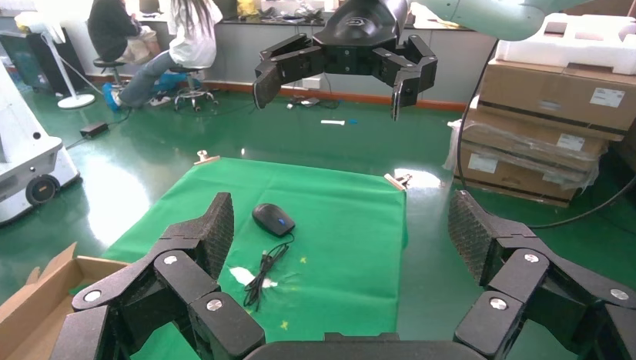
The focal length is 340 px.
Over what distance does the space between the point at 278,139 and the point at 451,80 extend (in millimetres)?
1529

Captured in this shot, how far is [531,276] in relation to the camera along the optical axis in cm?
9.4

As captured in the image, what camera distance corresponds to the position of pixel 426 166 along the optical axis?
7.311 feet

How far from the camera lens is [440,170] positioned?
219.1 centimetres

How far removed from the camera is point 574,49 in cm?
149.7

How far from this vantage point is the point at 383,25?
29.4 cm

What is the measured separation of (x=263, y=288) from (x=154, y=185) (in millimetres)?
1750

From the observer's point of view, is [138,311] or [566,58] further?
[566,58]

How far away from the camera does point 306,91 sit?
3216mm

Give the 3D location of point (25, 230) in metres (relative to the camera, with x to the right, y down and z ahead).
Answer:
(-1.536, 0.265, 1.751)

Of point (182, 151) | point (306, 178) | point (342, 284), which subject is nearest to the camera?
point (342, 284)

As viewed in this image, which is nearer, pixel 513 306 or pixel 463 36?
pixel 513 306

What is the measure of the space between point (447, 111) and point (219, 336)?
318.4 centimetres

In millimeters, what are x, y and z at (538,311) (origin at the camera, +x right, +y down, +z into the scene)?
(67, 40, 100)

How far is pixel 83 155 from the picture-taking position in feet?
7.757

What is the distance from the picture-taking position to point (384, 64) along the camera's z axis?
0.893ft

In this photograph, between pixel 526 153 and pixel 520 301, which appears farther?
pixel 526 153

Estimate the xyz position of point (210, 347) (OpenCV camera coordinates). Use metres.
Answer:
(-0.027, 0.042, 0.083)

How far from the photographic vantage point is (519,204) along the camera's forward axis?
1.851 m

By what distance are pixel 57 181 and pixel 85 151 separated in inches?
20.74

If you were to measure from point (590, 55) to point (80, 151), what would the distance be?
3089 millimetres

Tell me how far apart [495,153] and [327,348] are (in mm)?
2019

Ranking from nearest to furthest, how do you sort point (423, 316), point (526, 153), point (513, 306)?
point (513, 306)
point (423, 316)
point (526, 153)
